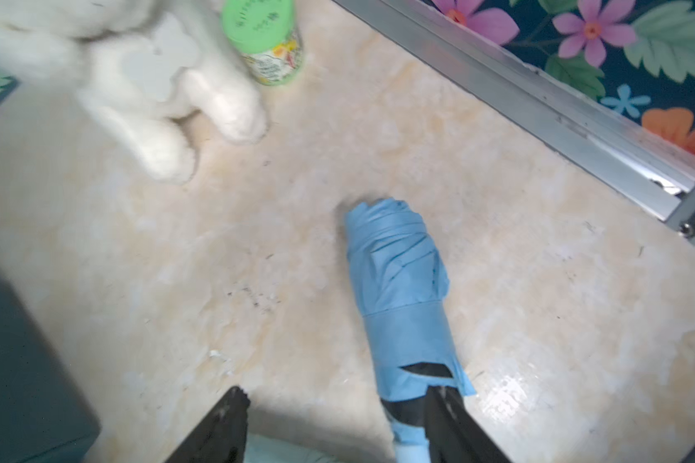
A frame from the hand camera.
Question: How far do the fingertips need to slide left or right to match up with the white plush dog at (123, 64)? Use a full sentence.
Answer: The horizontal offset in the image from the tool tip to the white plush dog at (123, 64) is 14.5cm left.

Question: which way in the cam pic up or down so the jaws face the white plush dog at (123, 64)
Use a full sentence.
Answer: To point straight at the white plush dog at (123, 64), the robot's hand shifts in its camera picture up.

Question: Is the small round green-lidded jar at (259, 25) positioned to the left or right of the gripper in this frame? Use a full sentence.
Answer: The lateral correction needed for the small round green-lidded jar at (259, 25) is to the left.

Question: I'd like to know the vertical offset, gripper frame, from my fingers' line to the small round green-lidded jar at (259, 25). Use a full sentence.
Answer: The up/down move of the end effector in its own frame that lines it up with the small round green-lidded jar at (259, 25) is 13.9cm up.

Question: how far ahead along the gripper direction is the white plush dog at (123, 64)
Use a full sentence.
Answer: The forward distance from the fingertips along the approach axis to the white plush dog at (123, 64) is 16.5cm.

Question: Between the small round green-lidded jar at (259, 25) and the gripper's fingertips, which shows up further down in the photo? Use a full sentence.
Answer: In the photo, the gripper's fingertips appear further down.

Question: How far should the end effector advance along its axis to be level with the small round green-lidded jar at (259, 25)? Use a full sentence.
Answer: In the pointing direction, the distance still to close between the jaws and the small round green-lidded jar at (259, 25) is 23.9cm.

